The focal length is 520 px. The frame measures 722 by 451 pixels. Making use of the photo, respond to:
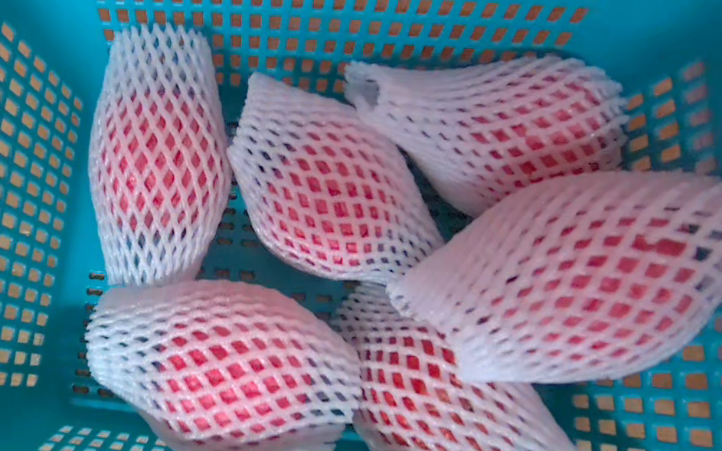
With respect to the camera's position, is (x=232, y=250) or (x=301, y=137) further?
(x=232, y=250)

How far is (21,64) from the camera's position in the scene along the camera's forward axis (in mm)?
232

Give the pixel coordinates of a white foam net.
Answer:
(585, 273)

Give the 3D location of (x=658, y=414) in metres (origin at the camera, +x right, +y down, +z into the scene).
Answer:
(0.121, 0.078, 0.270)

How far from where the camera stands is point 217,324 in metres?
0.217

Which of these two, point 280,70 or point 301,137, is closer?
point 301,137

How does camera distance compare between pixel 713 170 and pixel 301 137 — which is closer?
pixel 301 137

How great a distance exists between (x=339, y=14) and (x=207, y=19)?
7.0cm

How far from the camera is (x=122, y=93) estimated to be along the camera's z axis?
240 millimetres

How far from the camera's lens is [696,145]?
28.0 centimetres

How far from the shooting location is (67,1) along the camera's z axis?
0.247m

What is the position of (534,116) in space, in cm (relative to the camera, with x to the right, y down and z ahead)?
(7.4, -4.6, 27.7)

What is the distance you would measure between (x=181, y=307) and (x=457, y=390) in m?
0.122

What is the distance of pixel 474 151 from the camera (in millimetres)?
269

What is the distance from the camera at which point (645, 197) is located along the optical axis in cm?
23.9

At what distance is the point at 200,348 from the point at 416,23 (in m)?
0.193

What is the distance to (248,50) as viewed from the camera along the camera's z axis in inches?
11.70

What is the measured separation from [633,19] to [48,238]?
31.3 cm
